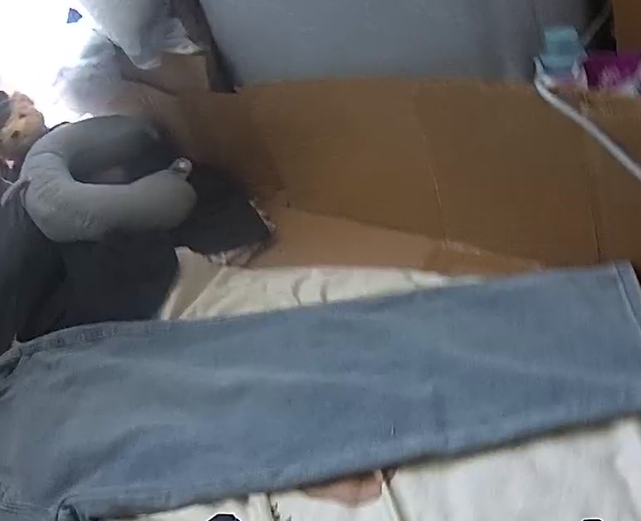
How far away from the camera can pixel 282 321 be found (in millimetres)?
758

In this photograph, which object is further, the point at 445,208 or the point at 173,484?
the point at 445,208

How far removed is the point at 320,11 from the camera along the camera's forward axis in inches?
30.04

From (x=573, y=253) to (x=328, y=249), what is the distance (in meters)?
0.359

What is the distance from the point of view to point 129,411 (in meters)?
0.726

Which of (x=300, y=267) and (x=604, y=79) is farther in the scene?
(x=300, y=267)

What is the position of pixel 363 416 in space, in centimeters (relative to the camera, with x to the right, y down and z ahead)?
(4.2, 15.6, 60.7)

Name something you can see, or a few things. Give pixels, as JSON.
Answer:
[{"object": "bed", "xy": [591, 507]}]

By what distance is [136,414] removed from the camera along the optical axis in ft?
2.356

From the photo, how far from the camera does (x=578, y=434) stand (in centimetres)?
51.4

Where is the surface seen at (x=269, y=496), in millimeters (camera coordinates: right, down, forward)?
(-55, 228, 579)

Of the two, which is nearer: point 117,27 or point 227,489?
point 227,489

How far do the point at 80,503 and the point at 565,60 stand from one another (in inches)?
29.19

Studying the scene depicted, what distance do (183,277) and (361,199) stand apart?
0.276 metres

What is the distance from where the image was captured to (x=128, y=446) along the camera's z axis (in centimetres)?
68.5

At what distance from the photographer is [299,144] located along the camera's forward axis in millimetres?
914

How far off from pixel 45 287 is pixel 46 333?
2.86 inches

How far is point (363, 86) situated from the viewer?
763 millimetres
